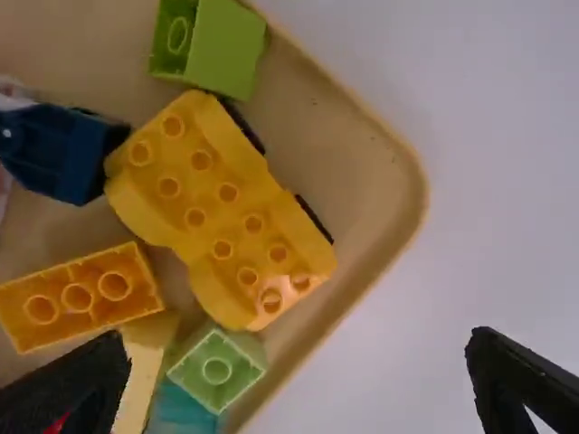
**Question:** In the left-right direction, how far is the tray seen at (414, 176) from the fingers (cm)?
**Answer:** 5.4 to the right

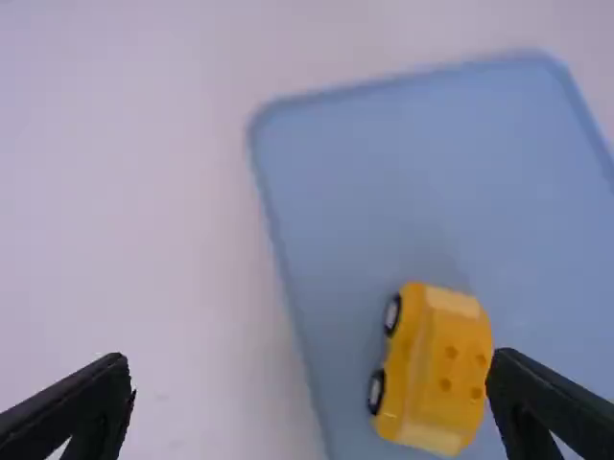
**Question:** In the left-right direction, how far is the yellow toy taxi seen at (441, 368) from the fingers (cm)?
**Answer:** 6.8 to the right

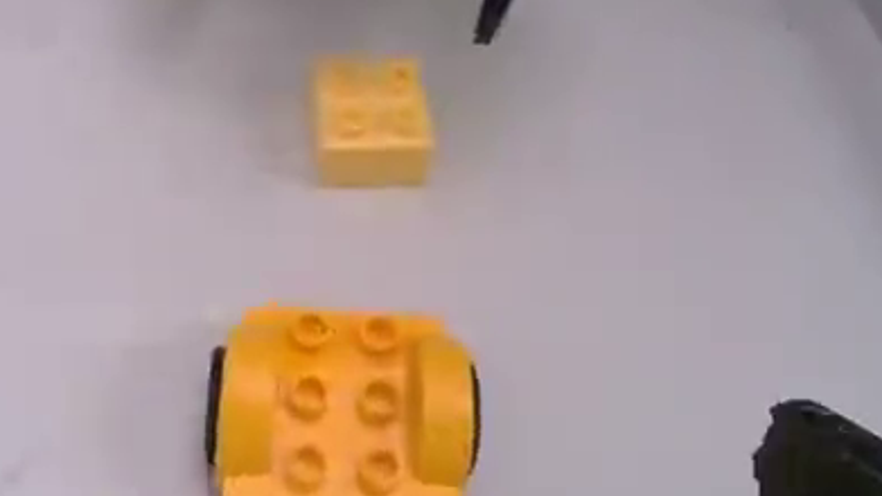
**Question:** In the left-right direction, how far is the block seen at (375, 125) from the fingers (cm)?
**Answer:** 1.2 to the right

